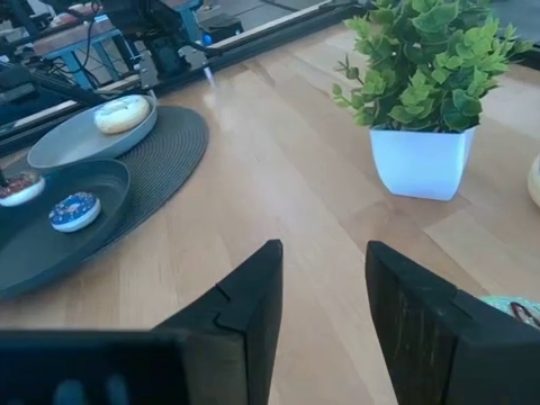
**how far do my fingers have to go to hit the small potted plant, each way
Reply in plain English.**
72 millimetres right, 64 millimetres up and 133 millimetres forward in the hand's frame.

